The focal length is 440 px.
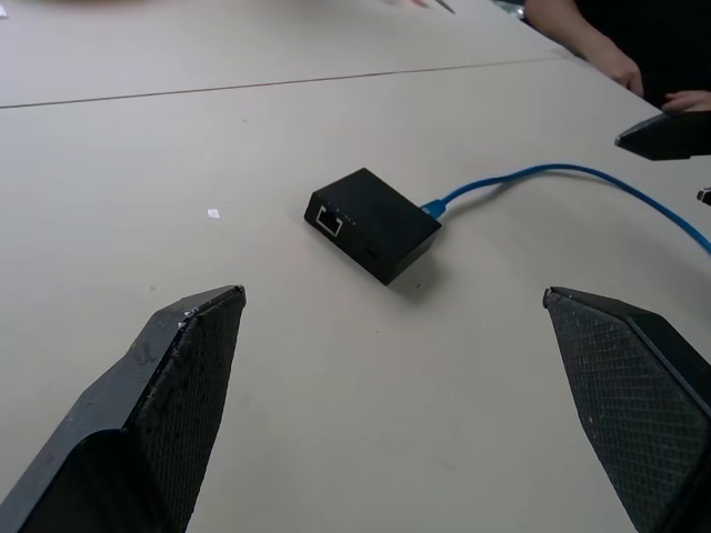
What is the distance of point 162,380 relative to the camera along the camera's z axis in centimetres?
6.3

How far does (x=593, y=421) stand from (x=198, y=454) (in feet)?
0.235

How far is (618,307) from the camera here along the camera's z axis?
80mm

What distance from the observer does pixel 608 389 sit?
0.077m

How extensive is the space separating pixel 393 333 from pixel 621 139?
0.192m

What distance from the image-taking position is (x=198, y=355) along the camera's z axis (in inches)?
2.90

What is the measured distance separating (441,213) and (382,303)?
8.7 cm

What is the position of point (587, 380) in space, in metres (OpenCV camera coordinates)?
(0.045, 0.022, 0.084)

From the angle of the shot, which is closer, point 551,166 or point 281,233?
point 281,233

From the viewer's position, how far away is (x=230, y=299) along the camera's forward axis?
0.093 m

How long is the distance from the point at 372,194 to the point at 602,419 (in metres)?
0.173

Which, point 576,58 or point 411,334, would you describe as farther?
point 576,58

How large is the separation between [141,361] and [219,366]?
20 millimetres

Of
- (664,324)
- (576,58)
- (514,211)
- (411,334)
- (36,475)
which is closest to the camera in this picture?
(36,475)

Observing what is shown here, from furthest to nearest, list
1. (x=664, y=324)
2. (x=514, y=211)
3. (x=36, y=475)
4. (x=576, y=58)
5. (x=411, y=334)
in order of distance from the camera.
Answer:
1. (x=576, y=58)
2. (x=514, y=211)
3. (x=411, y=334)
4. (x=664, y=324)
5. (x=36, y=475)

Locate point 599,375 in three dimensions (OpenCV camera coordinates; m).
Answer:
(0.045, 0.020, 0.079)

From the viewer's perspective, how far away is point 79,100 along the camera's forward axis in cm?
23.5

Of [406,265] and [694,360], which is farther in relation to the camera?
[406,265]

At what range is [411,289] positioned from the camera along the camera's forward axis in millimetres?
225

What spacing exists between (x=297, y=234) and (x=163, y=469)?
0.171 metres

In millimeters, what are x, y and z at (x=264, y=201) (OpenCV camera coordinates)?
(-48, -35, 235)

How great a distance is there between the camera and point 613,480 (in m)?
0.073

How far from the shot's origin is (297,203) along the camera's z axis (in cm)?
24.3
